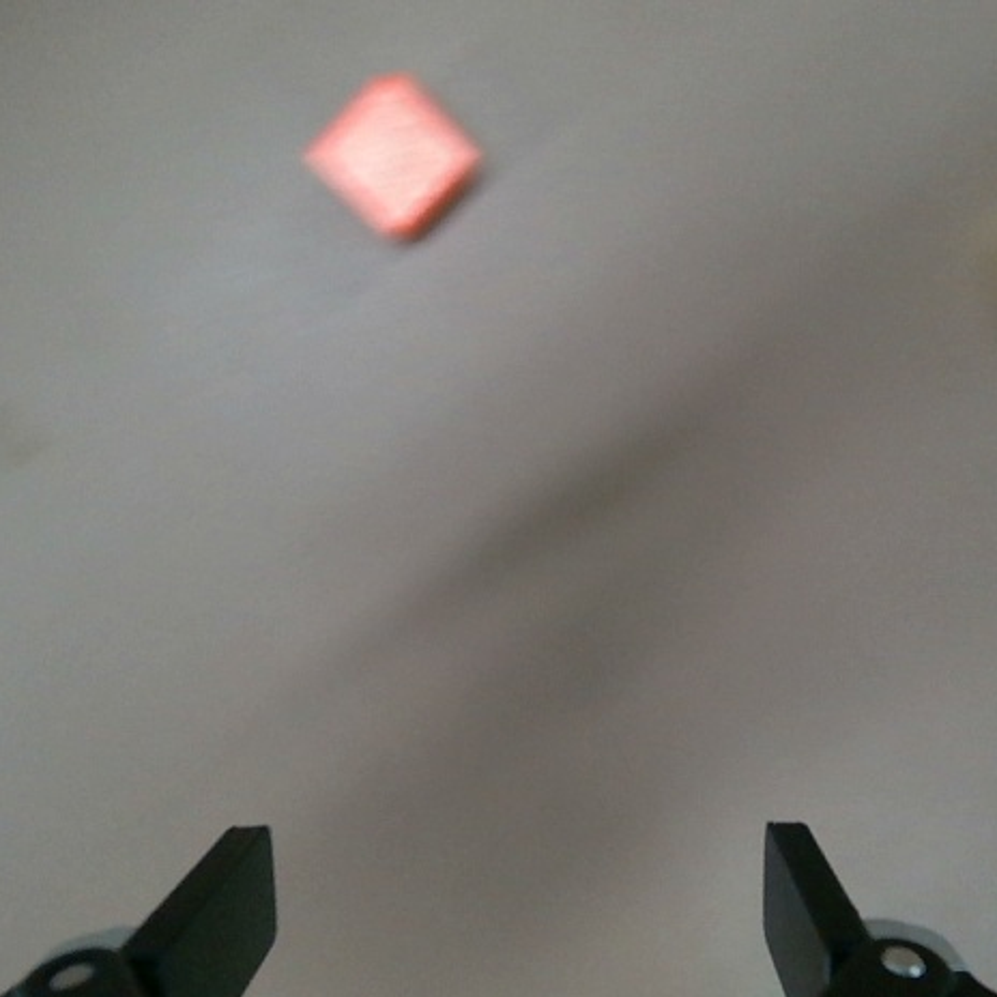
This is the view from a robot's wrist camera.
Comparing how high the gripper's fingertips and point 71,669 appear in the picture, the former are lower.
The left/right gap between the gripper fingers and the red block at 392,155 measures 72mm to the left.
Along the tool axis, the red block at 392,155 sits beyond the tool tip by 226mm.
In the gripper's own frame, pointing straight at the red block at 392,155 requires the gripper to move up.
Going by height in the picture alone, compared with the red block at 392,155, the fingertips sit lower.
